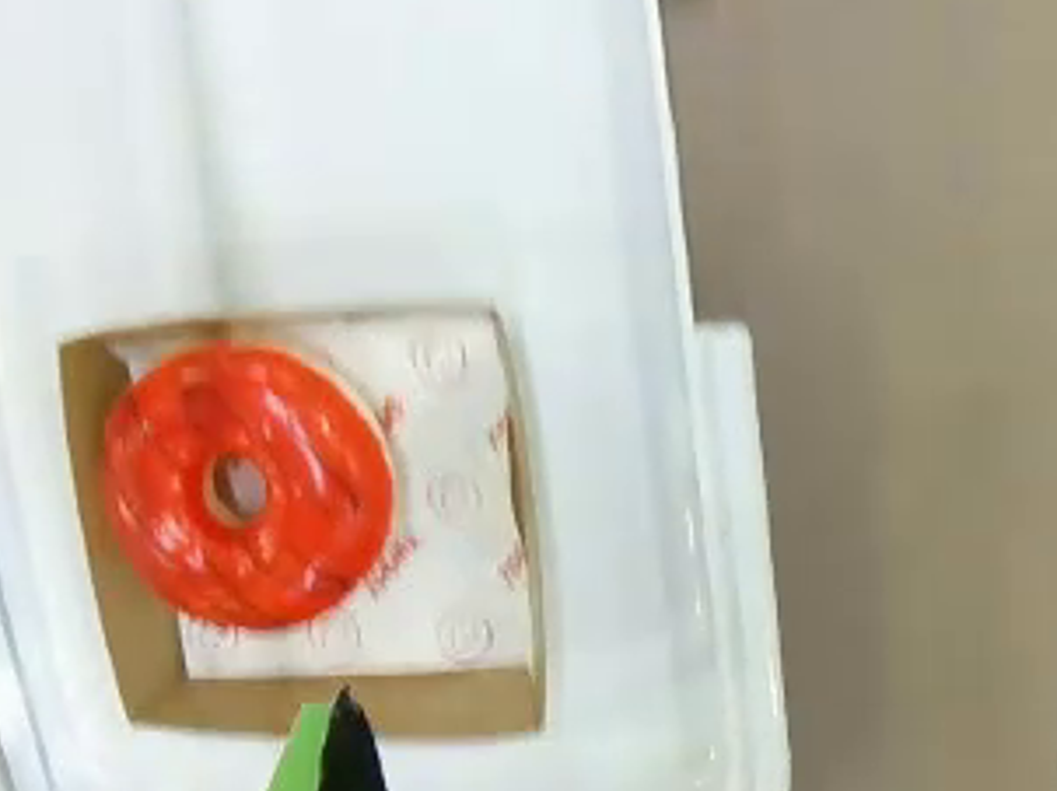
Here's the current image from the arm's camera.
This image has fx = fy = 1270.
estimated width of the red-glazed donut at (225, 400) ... 90 mm
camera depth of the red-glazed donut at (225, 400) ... 362 mm
